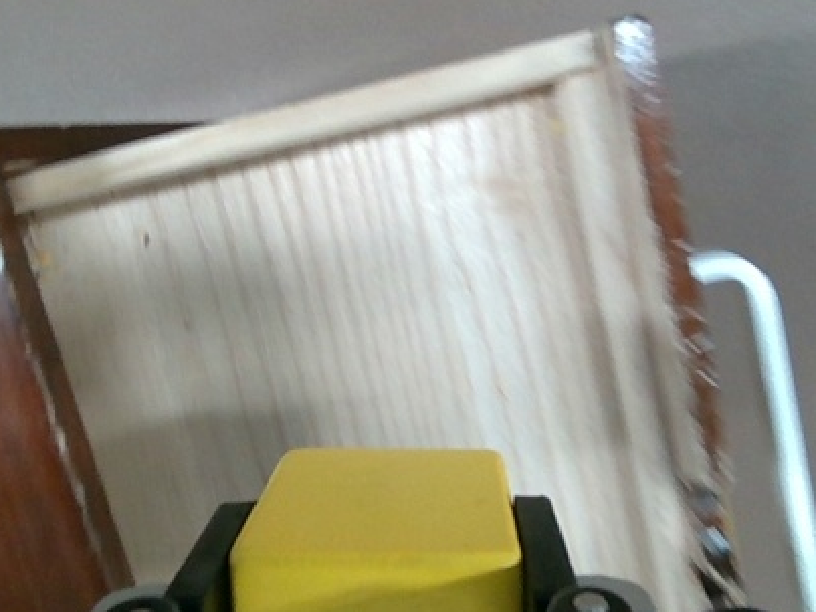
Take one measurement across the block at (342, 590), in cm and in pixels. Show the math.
True size ≈ 4.9 cm
Endpoints: (231, 590), (528, 590)
Size in pixels = 528 − 231 = 297 px
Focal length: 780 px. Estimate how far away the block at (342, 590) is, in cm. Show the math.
Depth = focal length × true size ÷ size in pixels = 780 × 4.9 ÷ 297 = 12.9 cm
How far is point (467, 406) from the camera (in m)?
0.311
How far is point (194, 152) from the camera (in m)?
0.255
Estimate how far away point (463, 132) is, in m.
0.296
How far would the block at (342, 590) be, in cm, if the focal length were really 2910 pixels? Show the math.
Depth = focal length × true size ÷ size in pixels = 2910 × 4.9 ÷ 297 = 48.0 cm
